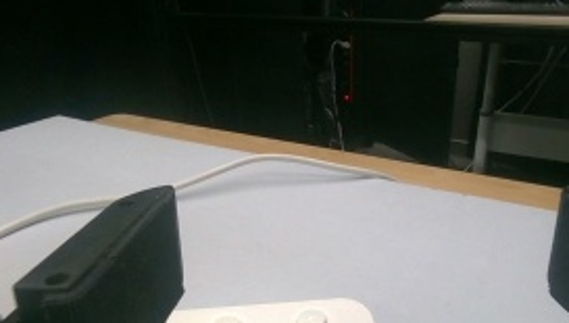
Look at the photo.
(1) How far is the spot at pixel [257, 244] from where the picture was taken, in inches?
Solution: 13.8 in.
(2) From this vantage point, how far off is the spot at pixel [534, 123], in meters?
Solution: 1.599 m.
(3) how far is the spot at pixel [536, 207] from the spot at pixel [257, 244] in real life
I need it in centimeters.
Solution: 24.7 cm.
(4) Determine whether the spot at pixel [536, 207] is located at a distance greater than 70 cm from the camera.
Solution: No.
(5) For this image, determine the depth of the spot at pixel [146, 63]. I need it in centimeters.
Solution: 160.3 cm.
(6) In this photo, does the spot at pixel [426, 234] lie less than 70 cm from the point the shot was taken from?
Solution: Yes.
